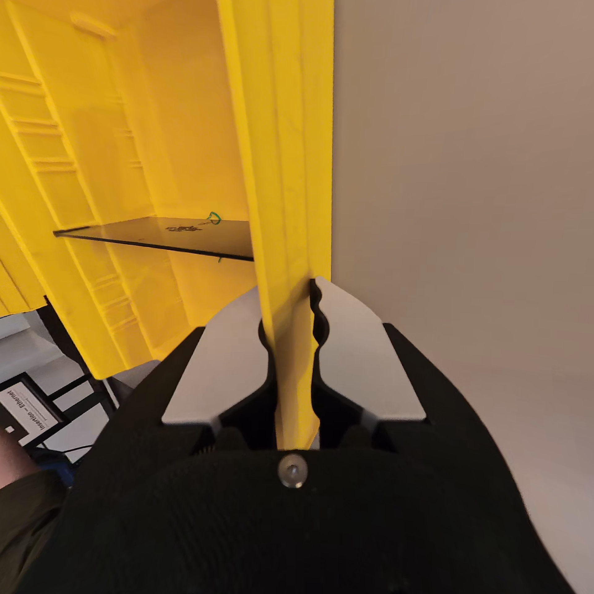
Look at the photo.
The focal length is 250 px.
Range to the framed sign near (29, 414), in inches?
approx. 33.1 in

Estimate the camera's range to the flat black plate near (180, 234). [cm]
approx. 16.3 cm

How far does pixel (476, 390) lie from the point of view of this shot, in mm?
approx. 172 mm

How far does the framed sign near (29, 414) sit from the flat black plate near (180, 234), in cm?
approx. 115.7 cm

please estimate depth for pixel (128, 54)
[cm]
approx. 18.1 cm

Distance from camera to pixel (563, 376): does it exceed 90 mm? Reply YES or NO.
YES

